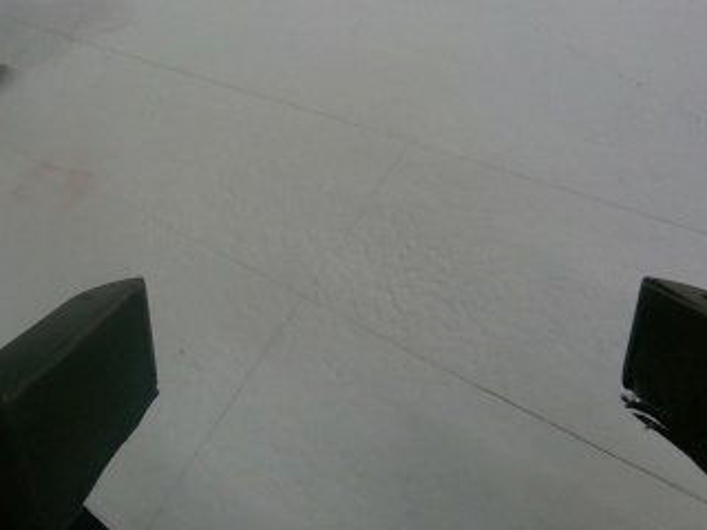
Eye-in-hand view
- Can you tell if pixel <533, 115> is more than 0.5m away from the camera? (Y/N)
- N
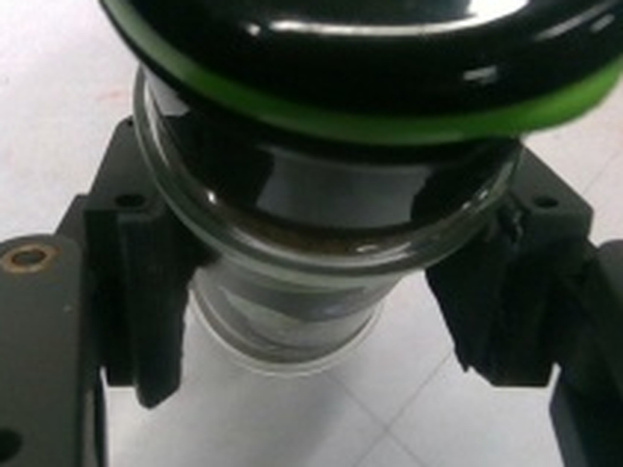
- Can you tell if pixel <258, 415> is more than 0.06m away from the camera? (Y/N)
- Y
